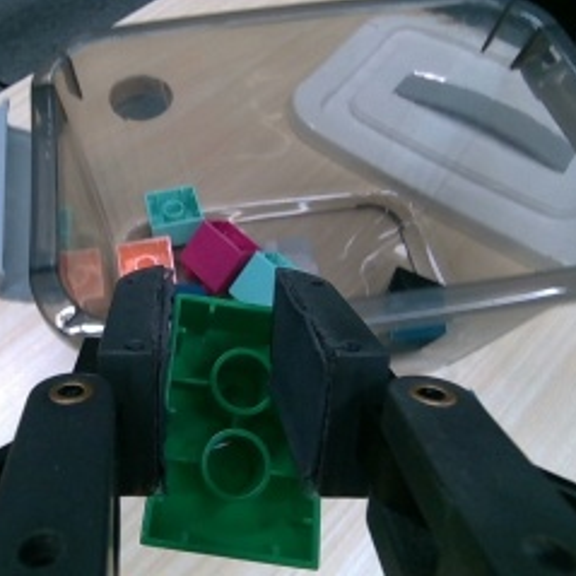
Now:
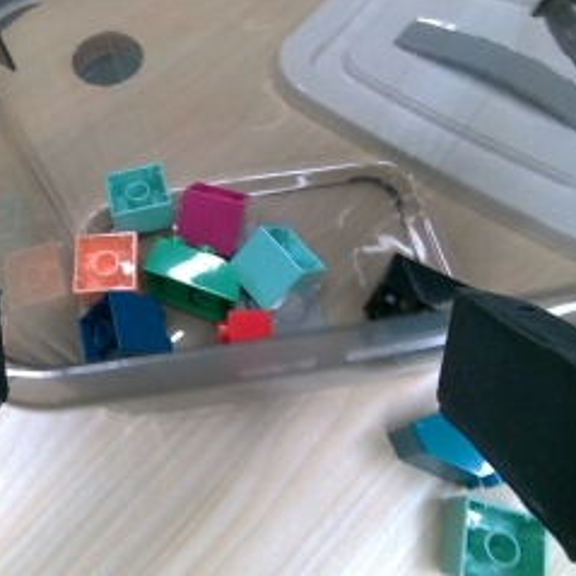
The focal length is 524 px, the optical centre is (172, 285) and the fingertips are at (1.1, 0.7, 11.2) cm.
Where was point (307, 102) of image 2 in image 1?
[318, 139]
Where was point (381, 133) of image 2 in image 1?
[384, 167]
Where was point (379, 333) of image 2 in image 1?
[393, 303]
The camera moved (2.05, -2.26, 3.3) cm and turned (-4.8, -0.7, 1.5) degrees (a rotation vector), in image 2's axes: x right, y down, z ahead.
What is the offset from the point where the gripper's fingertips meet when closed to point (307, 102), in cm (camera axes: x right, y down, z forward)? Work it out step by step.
Same point in image 1: (318, 139)
Lens distortion: small
Without the rotation = (318, 139) rotated by (4.8, 0.7, -1.5) degrees = (325, 86)
Disparity in x = 325 - 307 = 18 px
Pixels from centre = 325 - 172 = 153 px
Depth = (focal length * move right - pixels from centre * move ahead) / disparity = (524 * 2.05 - 153 * 3.3) / 18 = (1074.2 - 504.9) / 18 = 569.3 / 18 = 31.6 cm
Right of the camera = (x - centre x) * depth / focal length = (307 - 172) * 31.6 / 524 = 8.1 cm
Down from the camera = (y - centre y) * depth / focal length = (102 - 285) * 31.6 / 524 = -11.0 cm
From the fingertips = (right, down, depth) - fingertips = (8.1, -11.0, 31.6) - (1.1, 0.7, 11.2) = (7.0, -11.7, 20.4) cm
Would closing now pinch that exact spot? no
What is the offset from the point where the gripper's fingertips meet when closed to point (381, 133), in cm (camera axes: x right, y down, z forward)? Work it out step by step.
Same point in image 1: (384, 167)
Lens distortion: small
Without the rotation = (384, 167) rotated by (4.8, 0.7, -1.5) degrees = (393, 113)
Disparity in y = 113 - 133 = -20 px
Pixels from centre = 113 - 285 = -172 px
Depth = (focal length * move down - pixels from centre * move ahead) / disparity = (524 * (-2.26) - (-172) * 3.3) / (-20) = (-1184.24 - (-567.6)) / (-20) = -616.64 / (-20) = 30.8 cm
Right of the camera ~ 12.4 cm
Down from the camera ~ -9.1 cm
From the fingertips = (right, down, depth) - fingertips = (12.4, -9.1, 30.8) - (1.1, 0.7, 11.2) = (11.3, -9.8, 19.6) cm
Would closing now pinch that exact spot? no
